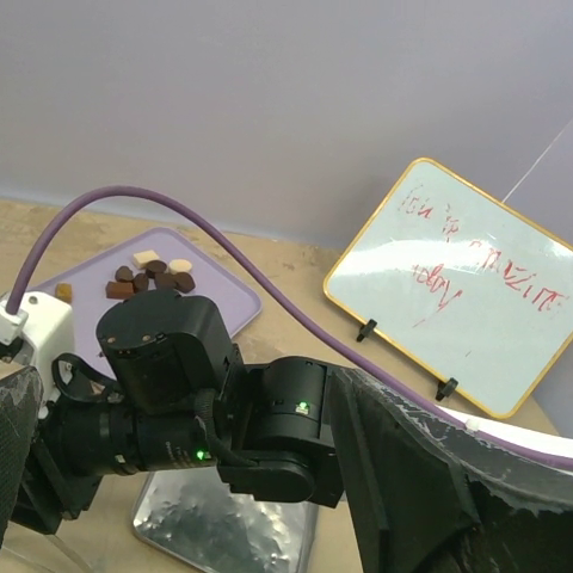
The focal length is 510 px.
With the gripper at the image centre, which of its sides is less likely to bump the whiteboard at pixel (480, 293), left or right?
Left
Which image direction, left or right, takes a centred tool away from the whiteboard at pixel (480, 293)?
Left
